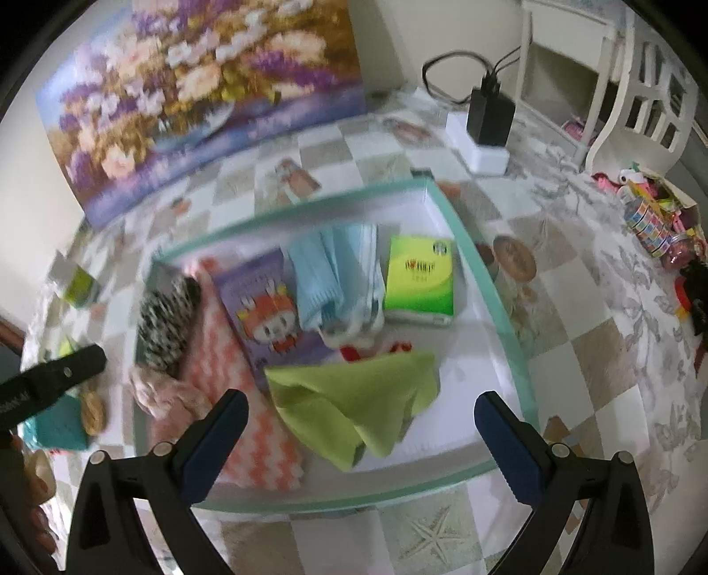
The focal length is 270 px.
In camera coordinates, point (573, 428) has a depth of 148 mm.
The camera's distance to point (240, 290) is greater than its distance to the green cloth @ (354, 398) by 72 mm.
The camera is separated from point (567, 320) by 186 mm.
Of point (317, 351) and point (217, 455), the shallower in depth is point (217, 455).
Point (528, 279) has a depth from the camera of 206 mm.
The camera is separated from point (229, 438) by 85 mm.
